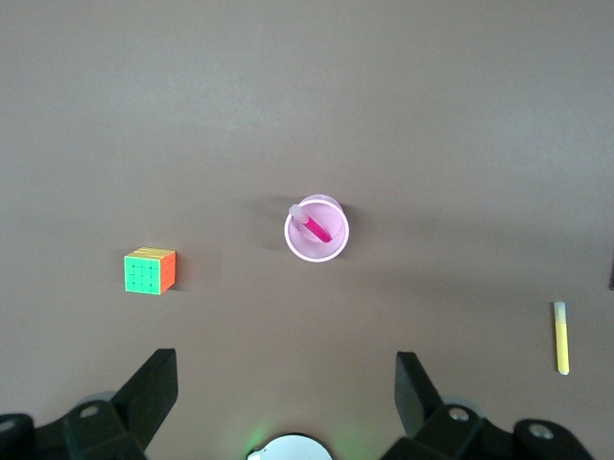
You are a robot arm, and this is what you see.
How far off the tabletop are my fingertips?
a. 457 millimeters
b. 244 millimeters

a

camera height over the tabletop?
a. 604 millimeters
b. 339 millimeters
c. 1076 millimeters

a

